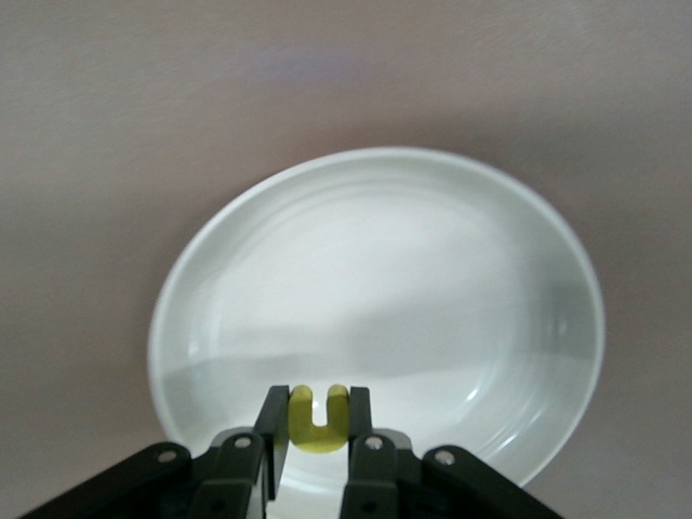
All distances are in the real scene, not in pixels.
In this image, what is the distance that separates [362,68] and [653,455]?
0.860 feet

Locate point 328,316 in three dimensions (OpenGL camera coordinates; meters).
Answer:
(-0.009, -0.025, -0.193)

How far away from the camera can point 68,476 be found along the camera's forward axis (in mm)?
223

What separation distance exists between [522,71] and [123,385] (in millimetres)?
233

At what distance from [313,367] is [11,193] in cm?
15.1

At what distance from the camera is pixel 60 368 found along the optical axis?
0.663 ft

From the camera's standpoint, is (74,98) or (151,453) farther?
(74,98)

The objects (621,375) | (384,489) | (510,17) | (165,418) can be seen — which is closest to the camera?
(384,489)

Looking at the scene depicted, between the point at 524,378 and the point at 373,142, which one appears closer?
the point at 373,142

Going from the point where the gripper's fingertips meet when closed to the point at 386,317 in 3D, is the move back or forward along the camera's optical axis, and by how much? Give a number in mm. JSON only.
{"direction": "forward", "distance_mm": 32}

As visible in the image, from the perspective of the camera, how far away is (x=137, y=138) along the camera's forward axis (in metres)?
0.170

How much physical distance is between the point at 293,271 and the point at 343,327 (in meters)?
0.036

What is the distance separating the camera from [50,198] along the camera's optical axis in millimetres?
176

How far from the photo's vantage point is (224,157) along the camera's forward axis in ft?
0.571

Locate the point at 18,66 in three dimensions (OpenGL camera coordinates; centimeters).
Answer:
(-12.6, 7.5, -15.9)

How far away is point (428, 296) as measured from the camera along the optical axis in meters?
0.193

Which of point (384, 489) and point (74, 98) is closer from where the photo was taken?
point (384, 489)

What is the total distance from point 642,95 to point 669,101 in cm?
1.2

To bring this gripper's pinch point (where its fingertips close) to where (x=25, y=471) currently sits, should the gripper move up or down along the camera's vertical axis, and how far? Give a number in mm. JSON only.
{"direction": "down", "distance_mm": 52}

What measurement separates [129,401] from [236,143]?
141 millimetres

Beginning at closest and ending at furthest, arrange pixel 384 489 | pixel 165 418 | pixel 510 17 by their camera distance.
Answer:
pixel 384 489
pixel 510 17
pixel 165 418

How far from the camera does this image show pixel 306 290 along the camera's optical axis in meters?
0.189

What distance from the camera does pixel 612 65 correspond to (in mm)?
170

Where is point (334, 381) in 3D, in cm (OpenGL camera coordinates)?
(-0.7, -5.9, -20.5)

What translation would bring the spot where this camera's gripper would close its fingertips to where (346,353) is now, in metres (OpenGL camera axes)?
(0.010, 0.016, -0.037)

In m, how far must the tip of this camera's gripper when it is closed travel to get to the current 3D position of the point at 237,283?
0.066

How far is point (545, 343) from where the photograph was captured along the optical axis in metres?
0.195
